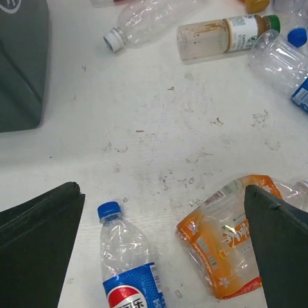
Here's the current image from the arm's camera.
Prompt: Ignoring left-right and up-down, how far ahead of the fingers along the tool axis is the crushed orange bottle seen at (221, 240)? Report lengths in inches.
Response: 1.9 inches

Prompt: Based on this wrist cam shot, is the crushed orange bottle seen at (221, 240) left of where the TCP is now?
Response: no

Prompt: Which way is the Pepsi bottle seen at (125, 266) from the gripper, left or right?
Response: left

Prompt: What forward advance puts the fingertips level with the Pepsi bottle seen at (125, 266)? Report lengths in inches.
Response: 1.0 inches

